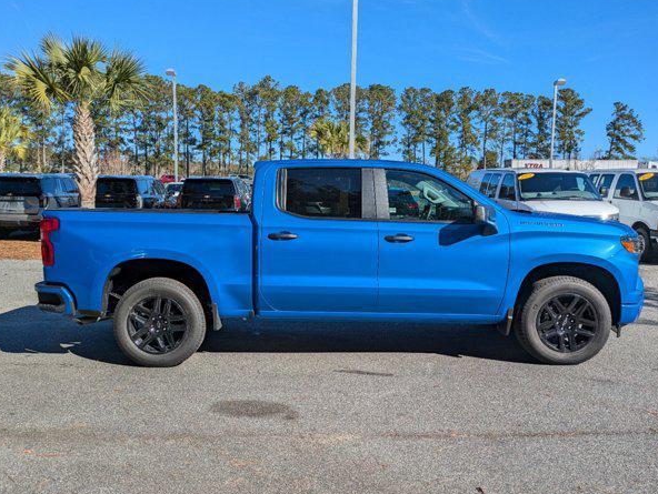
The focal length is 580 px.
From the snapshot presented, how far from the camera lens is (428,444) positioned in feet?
12.1

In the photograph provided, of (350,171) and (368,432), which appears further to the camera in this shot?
(350,171)

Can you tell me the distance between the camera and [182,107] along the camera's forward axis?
6603cm

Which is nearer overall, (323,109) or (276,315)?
(276,315)

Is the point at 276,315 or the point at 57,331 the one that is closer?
the point at 276,315

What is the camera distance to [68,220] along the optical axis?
4987 millimetres

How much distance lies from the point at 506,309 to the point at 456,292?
19.5 inches

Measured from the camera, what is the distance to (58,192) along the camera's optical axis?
48.5 feet

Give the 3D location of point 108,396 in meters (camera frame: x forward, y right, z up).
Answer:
(4.45, -1.71, -1.16)

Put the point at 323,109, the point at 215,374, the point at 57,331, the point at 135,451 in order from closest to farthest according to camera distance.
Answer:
the point at 135,451, the point at 215,374, the point at 57,331, the point at 323,109

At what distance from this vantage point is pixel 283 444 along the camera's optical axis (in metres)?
3.69

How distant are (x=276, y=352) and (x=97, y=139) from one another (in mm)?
66987

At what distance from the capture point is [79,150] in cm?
1591

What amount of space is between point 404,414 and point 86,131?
48.1ft

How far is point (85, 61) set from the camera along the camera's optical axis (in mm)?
15175

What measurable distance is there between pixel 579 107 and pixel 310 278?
68454 millimetres

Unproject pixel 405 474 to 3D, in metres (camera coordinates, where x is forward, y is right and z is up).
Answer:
(3.32, 0.44, -1.31)

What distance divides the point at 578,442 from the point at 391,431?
120 centimetres

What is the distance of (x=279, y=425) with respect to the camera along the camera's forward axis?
3.98 m

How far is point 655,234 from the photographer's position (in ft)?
39.1

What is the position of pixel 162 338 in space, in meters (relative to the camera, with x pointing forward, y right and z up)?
(5.11, -1.47, -0.81)

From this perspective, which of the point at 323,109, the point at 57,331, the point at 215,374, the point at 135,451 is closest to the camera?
the point at 135,451

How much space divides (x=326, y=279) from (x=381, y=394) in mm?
1101
